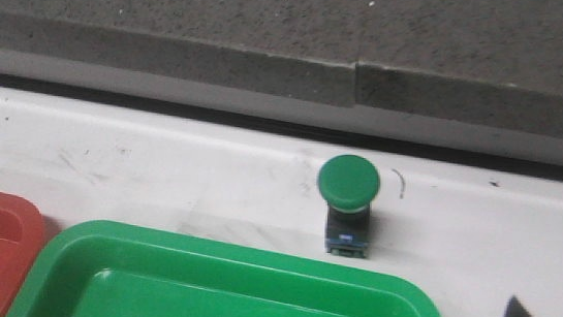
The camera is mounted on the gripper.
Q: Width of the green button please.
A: Looks like 3.7 cm.
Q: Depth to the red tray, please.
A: I'd say 34.5 cm.
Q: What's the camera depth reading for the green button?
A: 30.2 cm, roughly.
